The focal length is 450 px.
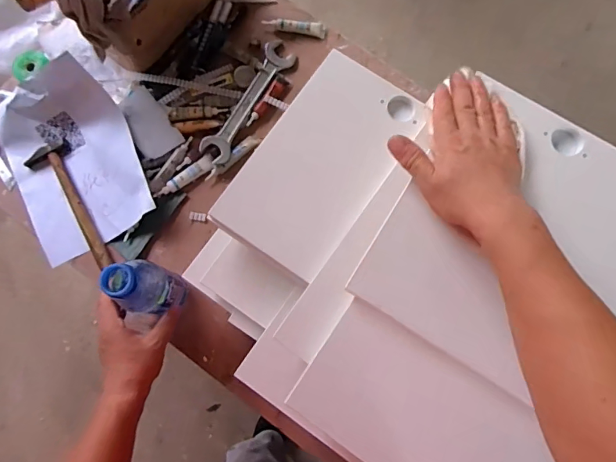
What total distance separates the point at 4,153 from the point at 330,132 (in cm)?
55.4

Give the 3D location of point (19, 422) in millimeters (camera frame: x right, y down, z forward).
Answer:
(-889, 590, 1389)

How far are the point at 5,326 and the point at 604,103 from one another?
7.255ft

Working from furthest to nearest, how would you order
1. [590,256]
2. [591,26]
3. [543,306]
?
[591,26], [590,256], [543,306]

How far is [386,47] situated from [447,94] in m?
1.35

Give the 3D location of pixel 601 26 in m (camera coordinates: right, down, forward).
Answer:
(1.106, -0.771, 1.701)

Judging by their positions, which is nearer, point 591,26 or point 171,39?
point 171,39

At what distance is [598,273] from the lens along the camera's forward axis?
512mm

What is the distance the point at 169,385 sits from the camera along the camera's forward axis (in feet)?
4.64

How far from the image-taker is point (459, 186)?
1.406ft

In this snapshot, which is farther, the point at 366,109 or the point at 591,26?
the point at 591,26

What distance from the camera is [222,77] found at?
0.78 metres

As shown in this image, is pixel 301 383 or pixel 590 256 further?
pixel 590 256

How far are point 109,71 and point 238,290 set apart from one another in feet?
1.55

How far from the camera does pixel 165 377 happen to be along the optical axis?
1420mm

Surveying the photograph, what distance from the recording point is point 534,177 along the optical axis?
0.51 m

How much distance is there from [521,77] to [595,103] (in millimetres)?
277

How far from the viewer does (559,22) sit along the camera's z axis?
1734mm

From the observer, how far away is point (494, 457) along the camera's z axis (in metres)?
0.43

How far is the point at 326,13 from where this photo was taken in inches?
65.79

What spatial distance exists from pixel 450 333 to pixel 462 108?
9.28 inches

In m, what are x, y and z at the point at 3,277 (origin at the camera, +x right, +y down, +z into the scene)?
(-0.981, 0.151, 1.454)

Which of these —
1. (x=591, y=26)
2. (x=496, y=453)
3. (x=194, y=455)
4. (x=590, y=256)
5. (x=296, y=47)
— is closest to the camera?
(x=496, y=453)
